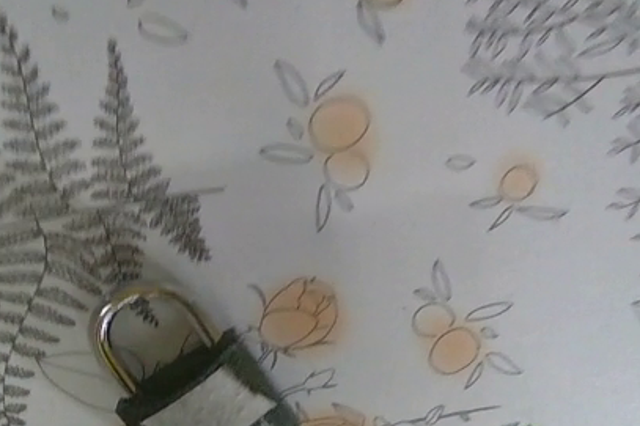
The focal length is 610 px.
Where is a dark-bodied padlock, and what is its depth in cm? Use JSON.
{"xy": [209, 418], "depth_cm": 13.3}
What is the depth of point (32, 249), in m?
0.13
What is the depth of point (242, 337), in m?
0.14
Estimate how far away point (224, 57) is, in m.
0.13
